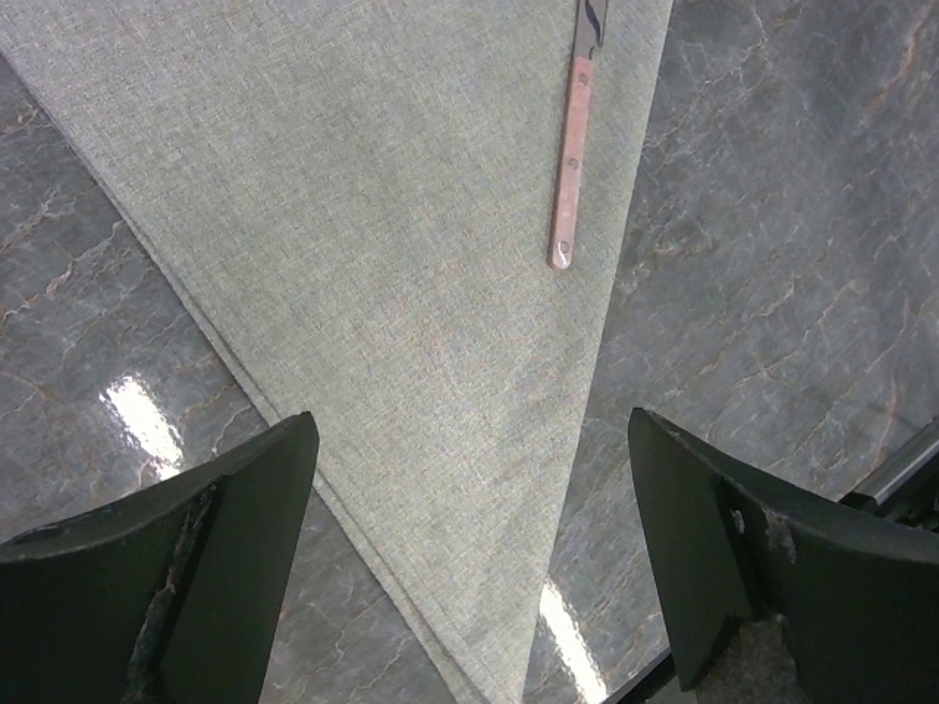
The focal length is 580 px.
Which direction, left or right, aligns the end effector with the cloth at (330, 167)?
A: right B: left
B
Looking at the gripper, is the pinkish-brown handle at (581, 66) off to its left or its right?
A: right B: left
A
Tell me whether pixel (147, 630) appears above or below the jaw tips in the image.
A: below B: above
A
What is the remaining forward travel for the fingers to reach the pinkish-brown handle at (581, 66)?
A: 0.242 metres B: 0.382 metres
A
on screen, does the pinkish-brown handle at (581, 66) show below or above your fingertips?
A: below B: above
B
